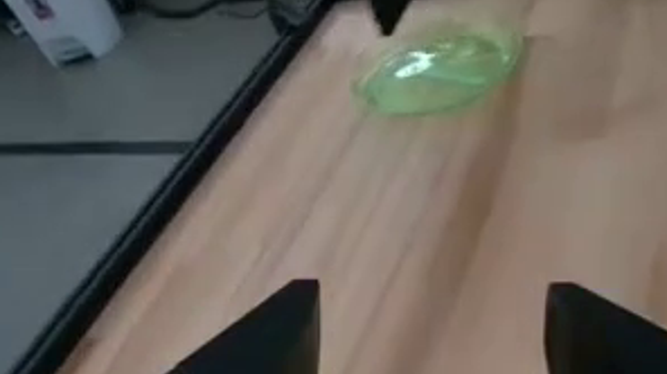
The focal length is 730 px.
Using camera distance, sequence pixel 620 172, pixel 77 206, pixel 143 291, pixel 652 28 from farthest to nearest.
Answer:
pixel 77 206
pixel 652 28
pixel 143 291
pixel 620 172

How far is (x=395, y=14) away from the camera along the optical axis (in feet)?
1.97

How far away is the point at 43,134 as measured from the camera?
2.87 metres

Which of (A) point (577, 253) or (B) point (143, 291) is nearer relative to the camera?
(A) point (577, 253)

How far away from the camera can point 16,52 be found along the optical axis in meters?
3.75

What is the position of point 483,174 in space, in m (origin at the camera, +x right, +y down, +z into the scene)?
(0.112, -0.009, 0.538)

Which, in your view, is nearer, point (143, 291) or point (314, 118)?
point (143, 291)

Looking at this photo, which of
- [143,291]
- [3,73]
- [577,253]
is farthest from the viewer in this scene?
[3,73]

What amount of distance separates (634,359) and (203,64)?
9.719ft

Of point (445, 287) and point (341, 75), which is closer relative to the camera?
point (445, 287)

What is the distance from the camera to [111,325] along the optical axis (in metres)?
0.55

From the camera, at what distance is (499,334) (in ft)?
1.38

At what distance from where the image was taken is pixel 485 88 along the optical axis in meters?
0.63

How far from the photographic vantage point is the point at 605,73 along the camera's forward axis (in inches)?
23.16

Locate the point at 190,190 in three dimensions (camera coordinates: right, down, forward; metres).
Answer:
(-0.125, 0.003, 0.651)

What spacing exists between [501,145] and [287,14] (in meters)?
0.37

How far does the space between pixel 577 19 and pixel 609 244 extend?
0.30m

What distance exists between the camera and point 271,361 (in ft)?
0.25

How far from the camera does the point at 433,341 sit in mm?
434

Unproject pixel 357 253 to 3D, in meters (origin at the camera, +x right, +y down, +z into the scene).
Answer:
(0.017, 0.047, 0.518)

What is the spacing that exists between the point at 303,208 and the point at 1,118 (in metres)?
2.92

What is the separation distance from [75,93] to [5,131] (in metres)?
0.31

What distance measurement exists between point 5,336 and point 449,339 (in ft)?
5.95
